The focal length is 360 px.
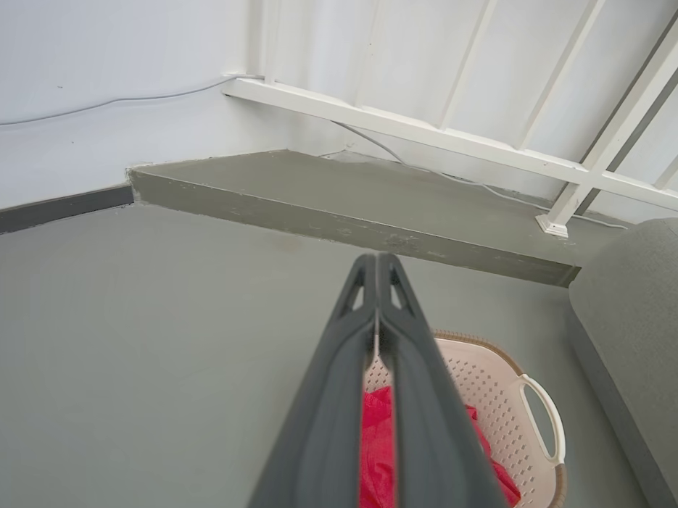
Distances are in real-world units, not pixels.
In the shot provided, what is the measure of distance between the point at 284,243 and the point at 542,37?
803 mm

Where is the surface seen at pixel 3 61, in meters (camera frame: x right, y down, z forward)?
(-0.472, -0.270, 0.492)

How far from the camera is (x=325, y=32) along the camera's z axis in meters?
0.775

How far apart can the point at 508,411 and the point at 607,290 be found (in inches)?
11.21

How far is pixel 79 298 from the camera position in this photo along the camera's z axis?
57.3cm

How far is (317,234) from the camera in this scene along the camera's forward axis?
0.782m

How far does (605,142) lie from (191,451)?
0.979 meters

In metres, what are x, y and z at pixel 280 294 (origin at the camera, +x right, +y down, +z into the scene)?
(-0.107, 0.073, 0.659)

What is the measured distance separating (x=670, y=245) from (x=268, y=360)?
635 mm

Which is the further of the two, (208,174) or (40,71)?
(208,174)

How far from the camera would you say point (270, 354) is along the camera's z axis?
0.568 m

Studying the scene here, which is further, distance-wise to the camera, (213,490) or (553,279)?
(553,279)

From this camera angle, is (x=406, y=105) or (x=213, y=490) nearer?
(x=213, y=490)

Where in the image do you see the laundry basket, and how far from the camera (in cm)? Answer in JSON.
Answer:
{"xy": [502, 390], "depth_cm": 47.8}

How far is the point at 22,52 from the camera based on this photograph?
498mm

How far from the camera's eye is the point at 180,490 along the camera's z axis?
419mm

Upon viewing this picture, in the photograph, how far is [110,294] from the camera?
0.589 metres

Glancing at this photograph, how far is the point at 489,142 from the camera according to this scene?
2.502ft
